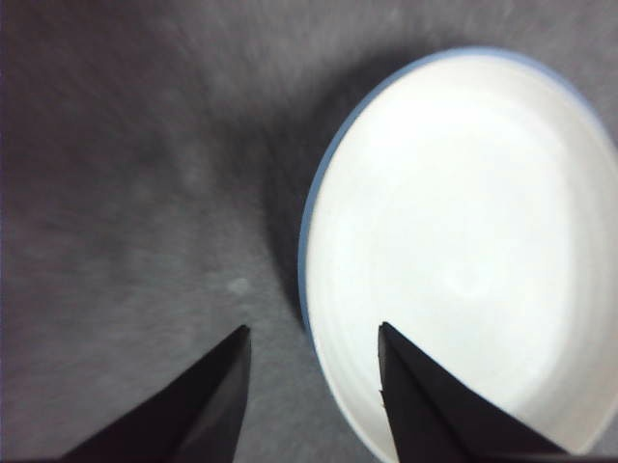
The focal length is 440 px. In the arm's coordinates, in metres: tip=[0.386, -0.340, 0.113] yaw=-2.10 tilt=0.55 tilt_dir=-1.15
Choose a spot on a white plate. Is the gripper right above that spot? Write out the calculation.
White plate: pixel (460, 221)
Spot straight below the gripper: (258, 310)
Offset right in the picture ≈ 0.108 m
Offset up in the picture ≈ 0.043 m
Picture right, in the arm's axes = (cos(yaw), sin(yaw)) = (cos(-2.10), sin(-2.10)) = (-0.505, -0.863)
Picture up, in the arm's axes = (-sin(yaw), cos(yaw)) = (0.863, -0.505)
Move = offset right × picture right + offset up × picture up = 0.108 × (-0.505, -0.863) + 0.043 × (0.863, -0.505) = (-0.017, -0.115) m
Goal = tip + move = (0.386, -0.340) + (-0.017, -0.115) = (0.369, -0.455) m
Distance to move = √((-0.017)² + (-0.115)²) = 0.116 m
Lined up (within 0.02 m)? 0.116 ≥ 0.02, so no
